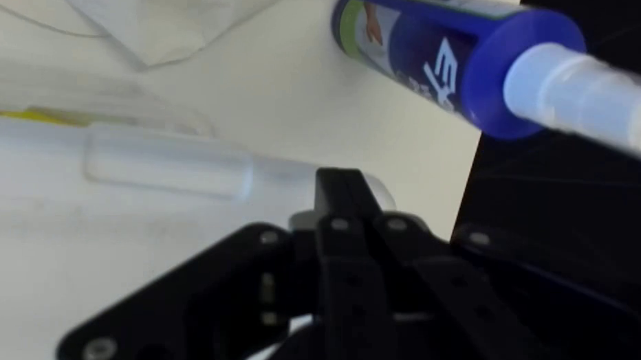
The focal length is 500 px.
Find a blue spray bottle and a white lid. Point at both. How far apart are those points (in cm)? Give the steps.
Blue spray bottle: at (485, 54), depth ≈ 18.4 cm
White lid: at (586, 99), depth ≈ 16.2 cm
Offset in the image plane ≈ 2.9 cm
Depth offset = 18.4 - 16.2 = 2.2 cm
Distance = sqrt(offset in the image plane^2 + depth offset^2) = sqrt(2.9^2 + 2.2^2) = 3.6 cm
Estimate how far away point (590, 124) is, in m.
0.16
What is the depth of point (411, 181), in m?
0.36
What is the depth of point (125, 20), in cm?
25.9
